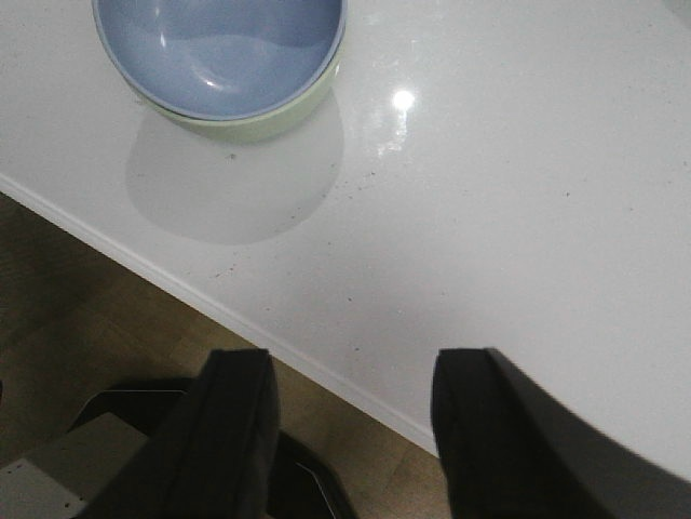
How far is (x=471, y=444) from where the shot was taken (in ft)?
0.285

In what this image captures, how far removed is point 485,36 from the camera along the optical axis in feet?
1.195

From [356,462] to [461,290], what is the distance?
76.7 centimetres

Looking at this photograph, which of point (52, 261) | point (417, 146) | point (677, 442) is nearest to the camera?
point (677, 442)

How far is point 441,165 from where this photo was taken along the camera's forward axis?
336 millimetres

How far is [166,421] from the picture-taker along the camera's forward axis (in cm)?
8.9

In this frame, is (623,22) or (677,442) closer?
(677,442)

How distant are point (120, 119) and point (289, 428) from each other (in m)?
0.783

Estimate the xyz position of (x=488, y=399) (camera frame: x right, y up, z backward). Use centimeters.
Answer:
(2.6, -2.7, -9.5)

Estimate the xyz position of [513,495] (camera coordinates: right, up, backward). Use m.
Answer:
(0.025, -0.036, -0.078)

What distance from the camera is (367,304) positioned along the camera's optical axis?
311 millimetres

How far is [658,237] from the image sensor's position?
31.6 centimetres

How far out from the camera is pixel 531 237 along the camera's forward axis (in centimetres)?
31.9

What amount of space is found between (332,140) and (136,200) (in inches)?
5.11

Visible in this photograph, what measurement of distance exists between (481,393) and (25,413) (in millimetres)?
1130

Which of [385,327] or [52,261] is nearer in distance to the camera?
[385,327]

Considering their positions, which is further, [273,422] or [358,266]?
[358,266]

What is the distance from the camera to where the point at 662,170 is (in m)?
0.328

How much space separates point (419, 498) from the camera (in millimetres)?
966

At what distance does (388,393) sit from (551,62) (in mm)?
240

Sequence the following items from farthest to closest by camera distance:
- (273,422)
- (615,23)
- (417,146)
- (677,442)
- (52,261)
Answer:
1. (52,261)
2. (615,23)
3. (417,146)
4. (677,442)
5. (273,422)

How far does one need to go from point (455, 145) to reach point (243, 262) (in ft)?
0.500

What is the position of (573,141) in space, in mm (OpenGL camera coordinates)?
(146, 67, -337)
